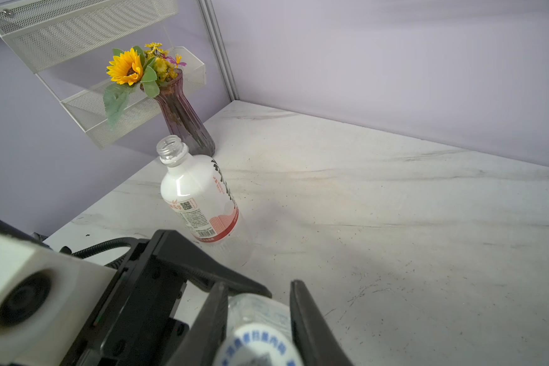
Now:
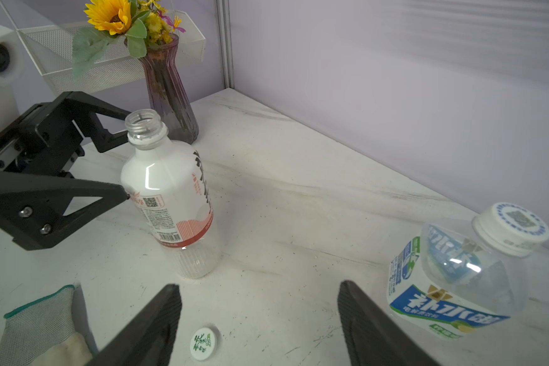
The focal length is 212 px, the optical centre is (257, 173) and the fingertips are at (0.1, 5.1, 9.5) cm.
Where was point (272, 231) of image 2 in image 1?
[295, 216]
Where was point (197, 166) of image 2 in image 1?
[216, 170]
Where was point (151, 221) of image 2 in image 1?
[189, 222]
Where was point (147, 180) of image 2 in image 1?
[178, 189]
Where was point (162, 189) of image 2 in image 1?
[192, 194]
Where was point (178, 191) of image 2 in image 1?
[205, 193]
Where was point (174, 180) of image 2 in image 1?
[200, 184]
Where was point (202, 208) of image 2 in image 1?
[227, 204]
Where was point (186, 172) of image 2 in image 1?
[208, 176]
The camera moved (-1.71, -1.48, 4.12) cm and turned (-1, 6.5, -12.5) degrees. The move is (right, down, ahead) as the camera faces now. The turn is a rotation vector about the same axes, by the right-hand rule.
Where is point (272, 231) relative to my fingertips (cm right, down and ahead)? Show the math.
Same point in image 1: (295, 216)
Lens distortion: small, but non-square pixels can throw off triangulation
Depth: about 36.0 cm
Right of the camera: about 2.6 cm
Down from the camera: about 9.2 cm
Offset = (right, down, depth) - fingertips = (2.6, 9.2, 36.0) - (0.1, 5.1, 9.5) = (2.5, 4.1, 26.5) cm
Between the fingers? no
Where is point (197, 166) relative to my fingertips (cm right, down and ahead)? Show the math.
Same point in image 1: (216, 170)
Lens distortion: small
Corrected for the turn = (216, 170) rotated by (1, -6.5, 12.5) degrees = (193, 154)
Parallax in y = 154 - 166 = -12 px
Pixels from centre = 154 - 173 = -19 px
Depth = (focal length * move down - pixels from centre * move ahead) / parallax = (212 * (-1.48) - (-19) * 4.12) / (-12) = (-313.76 - (-78.28)) / (-12) = -235.48 / (-12) = 19.6 cm
Right of the camera = (x - centre x) * depth / focal length = (197 - 257) * 19.6 / 212 = -5.5 cm
Down from the camera = (y - centre y) * depth / focal length = (166 - 173) * 19.6 / 212 = -0.6 cm
Offset = (right, down, depth) - fingertips = (-5.5, -0.6, 19.6) - (0.1, 5.1, 9.5) = (-5.6, -5.7, 10.1) cm
Between the fingers? no
